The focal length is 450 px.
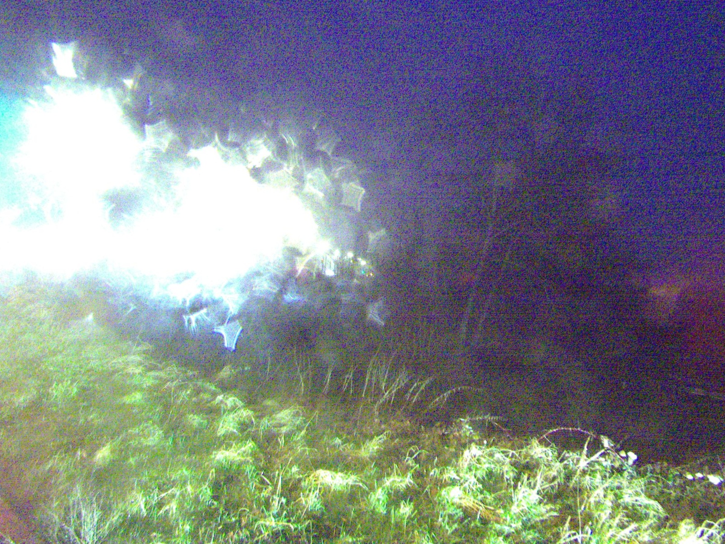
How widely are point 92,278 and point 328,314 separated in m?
16.4

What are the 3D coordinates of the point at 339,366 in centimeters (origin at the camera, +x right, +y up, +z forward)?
(-122, -475, 2310)

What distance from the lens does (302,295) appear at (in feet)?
103

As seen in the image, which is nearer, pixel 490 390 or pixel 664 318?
pixel 490 390

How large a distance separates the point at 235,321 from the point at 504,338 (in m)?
16.7

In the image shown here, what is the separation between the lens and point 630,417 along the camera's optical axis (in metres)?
21.1

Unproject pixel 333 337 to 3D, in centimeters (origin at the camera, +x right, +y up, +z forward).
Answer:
(-208, -453, 3185)

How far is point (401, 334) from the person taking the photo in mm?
24219

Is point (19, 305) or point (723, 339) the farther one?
point (723, 339)

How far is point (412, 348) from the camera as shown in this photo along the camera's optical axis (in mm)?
26795

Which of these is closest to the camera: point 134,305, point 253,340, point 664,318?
point 134,305

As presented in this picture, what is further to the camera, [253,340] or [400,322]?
[400,322]

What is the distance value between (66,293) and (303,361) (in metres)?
13.1

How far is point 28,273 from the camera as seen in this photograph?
15606 millimetres

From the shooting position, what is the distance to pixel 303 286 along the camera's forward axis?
104ft

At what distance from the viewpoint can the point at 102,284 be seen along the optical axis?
62.3 feet

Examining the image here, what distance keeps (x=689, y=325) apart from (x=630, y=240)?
62.1m

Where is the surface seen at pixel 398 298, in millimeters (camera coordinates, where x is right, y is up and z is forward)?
(1981, -1435, 25143)

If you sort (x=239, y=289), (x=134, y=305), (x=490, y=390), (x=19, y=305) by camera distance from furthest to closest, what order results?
1. (x=239, y=289)
2. (x=490, y=390)
3. (x=134, y=305)
4. (x=19, y=305)

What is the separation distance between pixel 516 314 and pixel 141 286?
21655 millimetres

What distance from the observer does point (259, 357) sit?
22544 millimetres

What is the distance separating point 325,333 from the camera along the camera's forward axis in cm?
3183

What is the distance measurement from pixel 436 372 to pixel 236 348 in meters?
10.5
